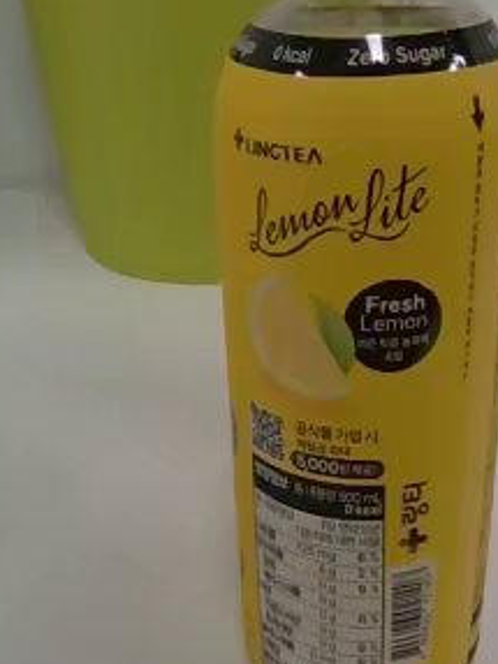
In this picture, how far from the camera is pixel (455, 459)?
A. 18.9cm
B. 76.8cm
C. 38.1cm
D. 154.9cm
Answer: A
How much larger is the depth of pixel (77, 389) than that of pixel (170, 505)?
A. 4.1cm
B. 1.5cm
C. 2.4cm
D. 6.9cm
Answer: D
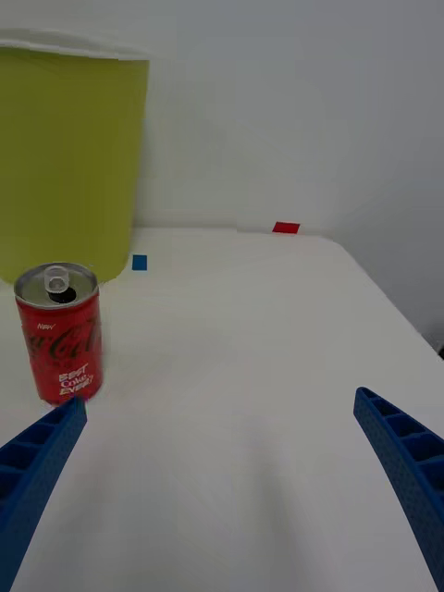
In this picture, how far from the camera is pixel (146, 26)?
A. 39.9cm
B. 57.0cm
Answer: A
How much larger is the depth of pixel (329, 252) than that of pixel (321, 525)?
A. 18.7cm
B. 33.3cm
C. 59.3cm
D. 105.6cm
Answer: B
